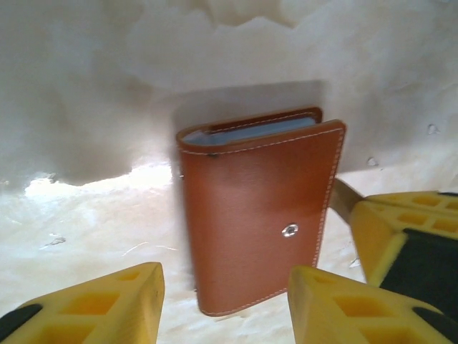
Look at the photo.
Determine whether the small reddish-brown leather card holder at [258, 173] is narrower than 4in. Reply YES or NO.
=> YES.
From the camera, how far is the metal snap at [290, 231]?
=> Its depth is about 5.5in.
Give me the direct distance from the metal snap at [290, 231] to the small reddish-brown leather card holder at [258, 173].
=> The distance is about 1.7in.
